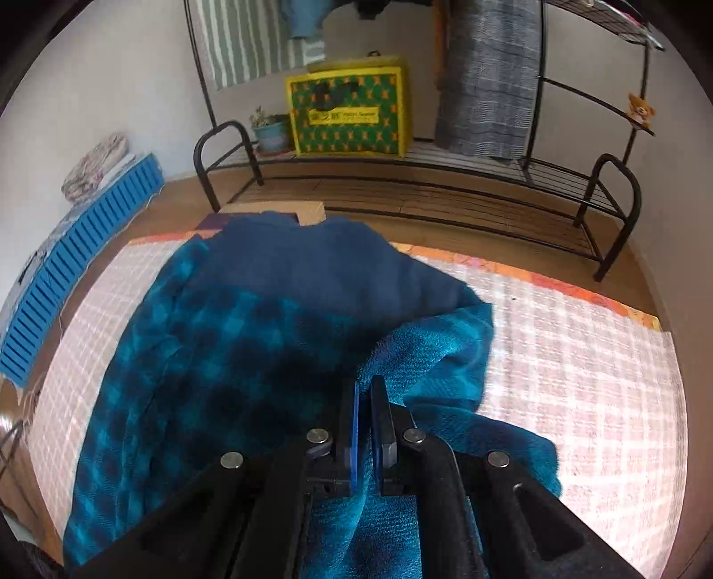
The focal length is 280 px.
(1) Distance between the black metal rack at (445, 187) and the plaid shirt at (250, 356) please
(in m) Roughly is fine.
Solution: 0.95
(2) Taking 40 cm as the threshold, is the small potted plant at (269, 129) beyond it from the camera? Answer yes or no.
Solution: Yes.
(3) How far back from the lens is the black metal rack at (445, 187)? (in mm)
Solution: 923
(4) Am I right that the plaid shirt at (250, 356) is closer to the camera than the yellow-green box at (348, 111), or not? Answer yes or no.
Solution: Yes.
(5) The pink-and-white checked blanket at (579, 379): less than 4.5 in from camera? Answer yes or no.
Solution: No.
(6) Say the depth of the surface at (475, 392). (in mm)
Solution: 193
